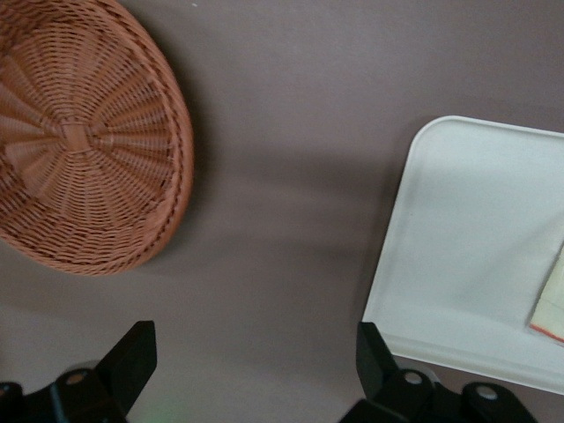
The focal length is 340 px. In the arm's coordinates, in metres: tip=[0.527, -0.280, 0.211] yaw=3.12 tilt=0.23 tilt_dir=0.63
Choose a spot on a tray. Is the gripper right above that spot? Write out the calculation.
Tray: pixel (457, 237)
Where the gripper would land: (307, 205)
Error right in the image ≈ 0.154 m
Error up in the image ≈ -0.029 m
Image right, in the arm's axes = (cos(yaw), sin(yaw)) = (cos(3.12), sin(3.12)) = (-1.000, 0.022)
Image up, in the arm's axes = (-sin(yaw), cos(yaw)) = (-0.022, -1.000)
Move = error right · image right + error up · image up = 0.154 · (-1.000, 0.022) + (-0.029) · (-0.022, -1.000) = (-0.153, 0.032) m
New position = tip + move = (0.527, -0.280) + (-0.153, 0.032) = (0.374, -0.248) m
Distance to move = √((-0.153)² + 0.032²) = 0.156 m
Lined up (within 0.02 m)? 0.156 ≥ 0.02, so no
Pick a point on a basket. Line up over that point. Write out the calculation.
Basket: pixel (79, 142)
Where the gripper would land: (307, 205)
Error right in the image ≈ -0.246 m
Error up in the image ≈ 0.069 m
Image right, in the arm's axes = (cos(yaw), sin(yaw)) = (cos(3.12), sin(3.12)) = (-1.000, 0.022)
Image up, in the arm's axes = (-sin(yaw), cos(yaw)) = (-0.022, -1.000)
Move = error right · image right + error up · image up = -0.246 · (-1.000, 0.022) + 0.069 · (-0.022, -1.000) = (0.244, -0.074) m
New position = tip + move = (0.527, -0.280) + (0.244, -0.074) = (0.771, -0.354) m
Distance to move = √(0.244² + (-0.074)²) = 0.255 m
Lined up already (within 0.02 m)? 0.255 ≥ 0.02, so no
